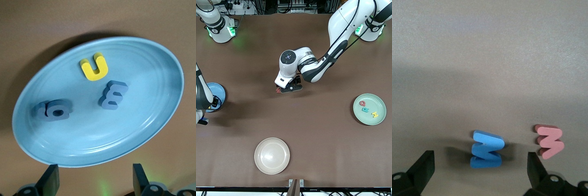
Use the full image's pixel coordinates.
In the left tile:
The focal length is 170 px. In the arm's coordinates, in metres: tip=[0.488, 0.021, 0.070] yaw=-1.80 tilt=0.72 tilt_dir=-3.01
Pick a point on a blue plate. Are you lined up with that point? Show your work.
Blue plate: pixel (146, 116)
Going straight down, the gripper lands at: (80, 117)
Gap right in the picture ~ 0.091 m
Gap up in the picture ~ -0.024 m
Picture right, in the arm's axes = (cos(yaw), sin(yaw)) = (cos(-1.80), sin(-1.80)) = (-0.227, -0.974)
Picture up, in the arm's axes = (-sin(yaw), cos(yaw)) = (0.974, -0.227)
Move = gap right * picture right + gap up * picture up = 0.091 * (-0.227, -0.974) + (-0.024) * (0.974, -0.227) = (-0.044, -0.083) m
New position = tip + move = (0.488, 0.021) + (-0.044, -0.083) = (0.444, -0.062) m
Distance to move = sqrt((-0.044)**2 + (-0.083)**2) = 0.094 m
Lined up (within 0.02 m)? 0.094 >= 0.02, so no
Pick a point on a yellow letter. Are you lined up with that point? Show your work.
Yellow letter: pixel (94, 76)
Going straight down, the gripper lands at: (80, 117)
Gap right in the picture ~ 0.019 m
Gap up in the picture ~ 0.061 m
Picture right, in the arm's axes = (cos(yaw), sin(yaw)) = (cos(-1.80), sin(-1.80)) = (-0.227, -0.974)
Picture up, in the arm's axes = (-sin(yaw), cos(yaw)) = (0.974, -0.227)
Move = gap right * picture right + gap up * picture up = 0.019 * (-0.227, -0.974) + 0.061 * (0.974, -0.227) = (0.055, -0.032) m
New position = tip + move = (0.488, 0.021) + (0.055, -0.032) = (0.543, -0.011) m
Distance to move = sqrt(0.055**2 + (-0.032)**2) = 0.064 m
Lined up (within 0.02 m)? 0.064 >= 0.02, so no
